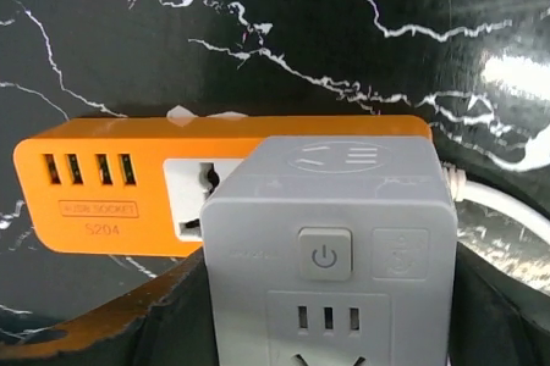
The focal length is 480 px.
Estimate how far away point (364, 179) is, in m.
0.117
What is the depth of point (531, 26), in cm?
16.9
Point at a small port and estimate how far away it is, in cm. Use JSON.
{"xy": [71, 157], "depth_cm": 17.9}
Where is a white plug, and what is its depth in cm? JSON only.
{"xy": [329, 231], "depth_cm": 10.9}
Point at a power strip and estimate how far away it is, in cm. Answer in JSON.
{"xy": [114, 186], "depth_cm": 17.9}
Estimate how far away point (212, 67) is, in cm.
19.0
